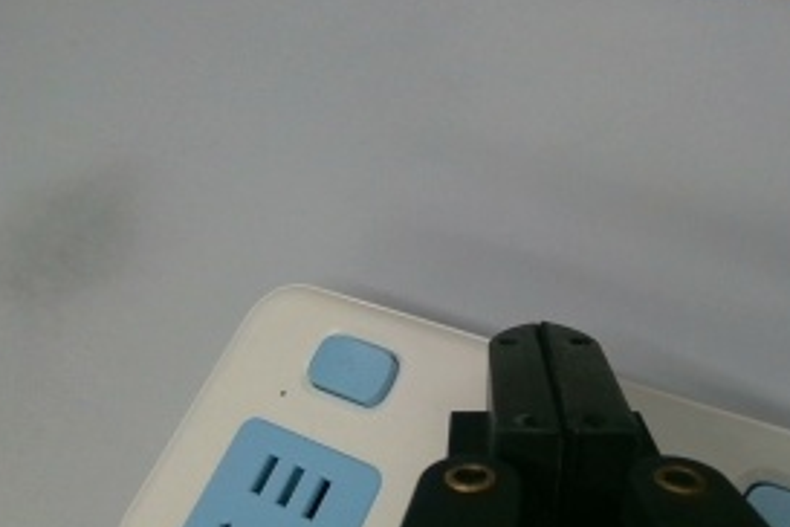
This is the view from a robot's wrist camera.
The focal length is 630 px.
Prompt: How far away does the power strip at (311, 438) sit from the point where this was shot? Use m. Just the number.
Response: 0.122

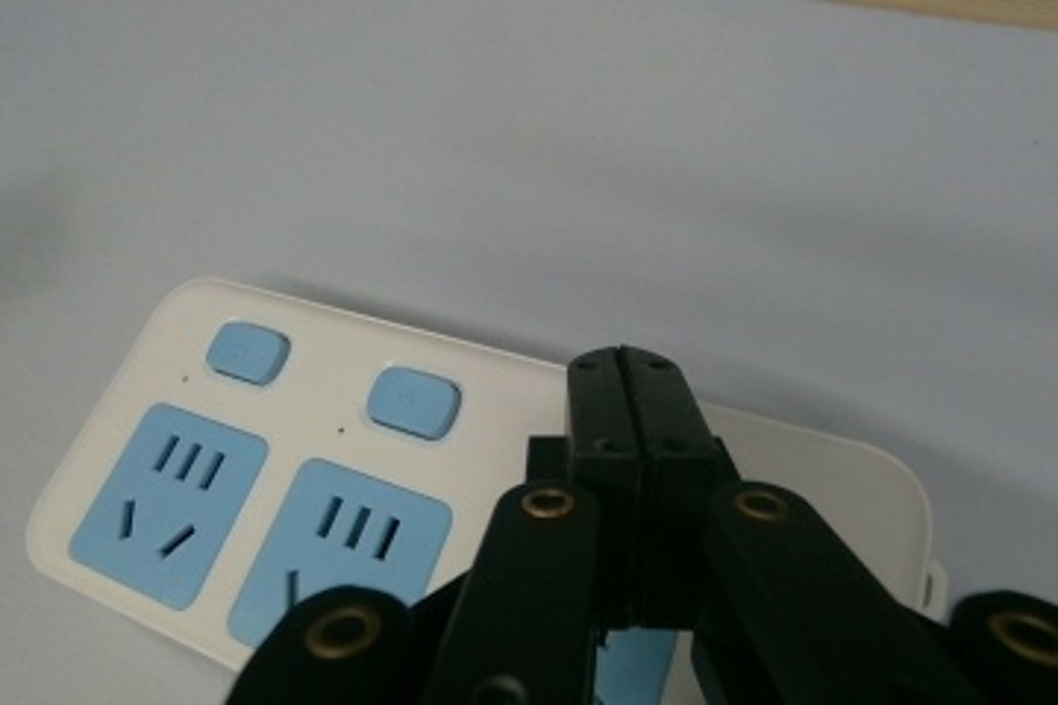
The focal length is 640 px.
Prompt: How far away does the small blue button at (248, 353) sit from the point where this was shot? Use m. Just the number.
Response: 0.137

